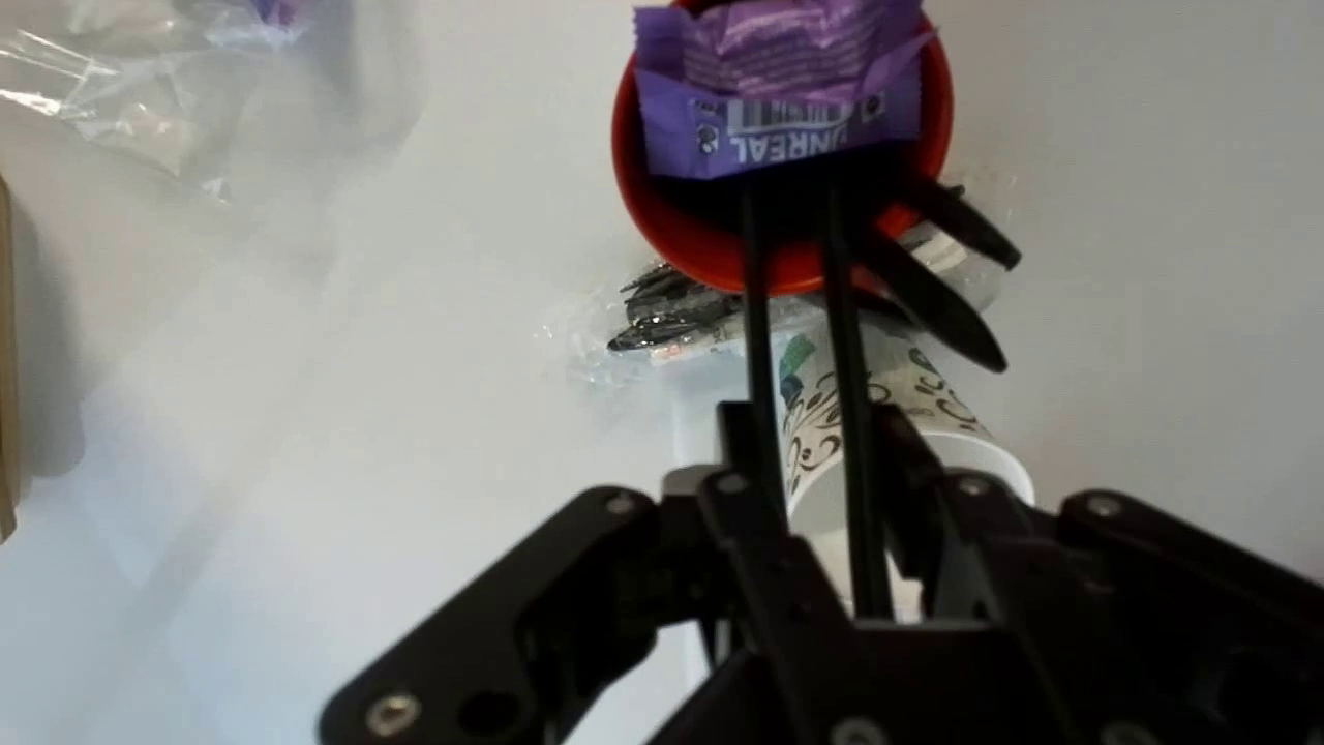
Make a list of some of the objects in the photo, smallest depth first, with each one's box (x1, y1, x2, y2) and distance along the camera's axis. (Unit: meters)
- purple snack wrapper: [634, 0, 932, 180]; 0.178 m
- black plastic utensil: [842, 215, 1007, 373]; 0.193 m
- red cup: [611, 0, 954, 295]; 0.216 m
- clear plastic bag: [0, 0, 308, 197]; 0.282 m
- white patterned paper cup: [778, 322, 1034, 618]; 0.284 m
- clear plastic bag: [540, 163, 1015, 388]; 0.350 m

